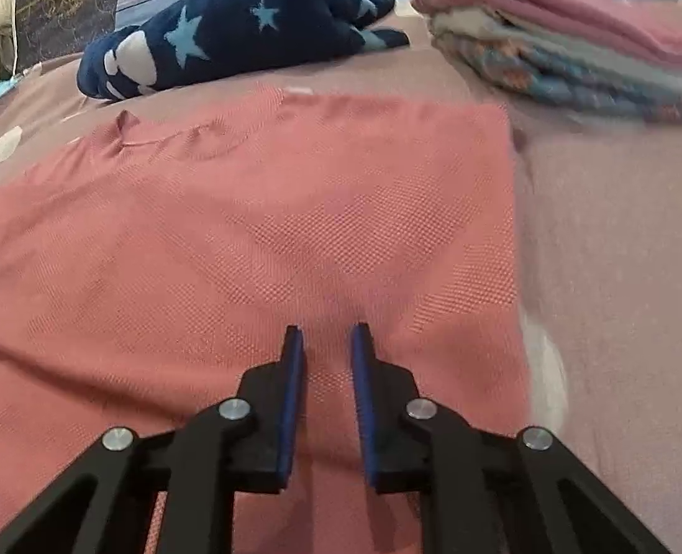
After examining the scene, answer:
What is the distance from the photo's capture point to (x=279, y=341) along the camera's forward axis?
12.2 centimetres

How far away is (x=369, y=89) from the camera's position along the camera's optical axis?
0.696 ft

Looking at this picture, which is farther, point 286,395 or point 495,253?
point 495,253

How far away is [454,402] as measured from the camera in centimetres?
10.0

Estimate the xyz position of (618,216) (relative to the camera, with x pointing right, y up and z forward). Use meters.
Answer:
(0.115, 0.022, 0.126)

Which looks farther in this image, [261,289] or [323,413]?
[261,289]

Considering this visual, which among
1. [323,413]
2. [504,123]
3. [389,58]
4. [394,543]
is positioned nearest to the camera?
[394,543]

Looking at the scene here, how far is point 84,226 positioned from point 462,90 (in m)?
0.228

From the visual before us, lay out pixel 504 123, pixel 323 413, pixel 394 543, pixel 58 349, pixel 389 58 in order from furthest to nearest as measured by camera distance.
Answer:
pixel 389 58, pixel 504 123, pixel 58 349, pixel 323 413, pixel 394 543

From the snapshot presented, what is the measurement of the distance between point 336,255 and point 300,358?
0.043 m

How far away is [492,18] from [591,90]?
6.7 centimetres

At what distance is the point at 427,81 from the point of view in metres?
0.209

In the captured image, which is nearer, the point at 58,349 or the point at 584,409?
the point at 584,409

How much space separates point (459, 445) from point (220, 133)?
0.196 metres

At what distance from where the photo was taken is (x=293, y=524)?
3.48 inches

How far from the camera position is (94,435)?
0.358 ft

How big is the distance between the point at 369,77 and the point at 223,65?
133 mm

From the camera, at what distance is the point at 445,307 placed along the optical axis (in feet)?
0.383

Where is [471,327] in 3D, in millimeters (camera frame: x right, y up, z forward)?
(39, -16, 110)

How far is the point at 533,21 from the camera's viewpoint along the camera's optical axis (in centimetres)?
14.0

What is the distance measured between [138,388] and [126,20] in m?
0.976

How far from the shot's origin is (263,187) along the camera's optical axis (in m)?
0.165

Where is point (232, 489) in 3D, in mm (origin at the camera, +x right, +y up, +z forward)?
(-21, -43, 65)
